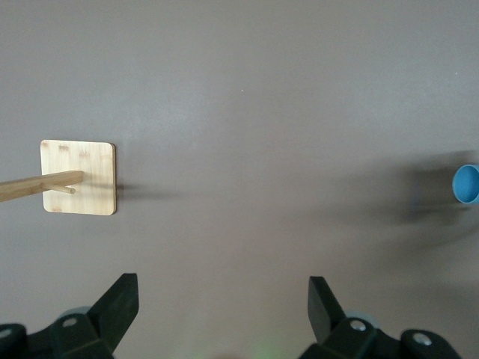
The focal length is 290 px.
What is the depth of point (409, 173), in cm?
61.0
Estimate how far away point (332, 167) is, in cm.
61.5
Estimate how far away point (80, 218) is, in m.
0.65
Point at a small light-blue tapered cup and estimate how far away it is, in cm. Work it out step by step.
Position in the image: (466, 177)
Edge pixels: (465, 164), (465, 203)
Size in pixels = 203 − 164 = 39 px
True size ≈ 7.6 cm
Distance = focal length × true size / size in pixels = 290 × 7.6 / 39 = 56.5 cm
